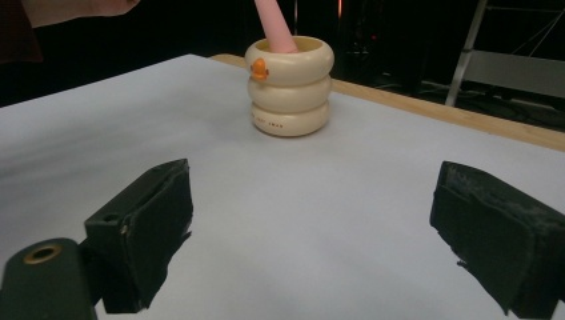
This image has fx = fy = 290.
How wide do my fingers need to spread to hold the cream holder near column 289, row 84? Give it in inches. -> roughly 3.7 in
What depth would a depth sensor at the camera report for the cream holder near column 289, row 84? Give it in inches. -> roughly 12.2 in
